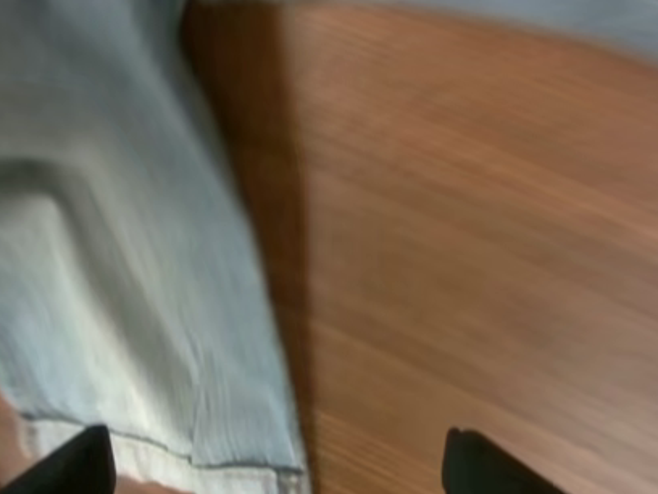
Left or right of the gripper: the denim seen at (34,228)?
left
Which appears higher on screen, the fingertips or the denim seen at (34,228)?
the denim seen at (34,228)
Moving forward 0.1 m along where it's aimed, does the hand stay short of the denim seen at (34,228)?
yep
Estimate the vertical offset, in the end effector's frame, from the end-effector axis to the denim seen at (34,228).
down 0.023 m
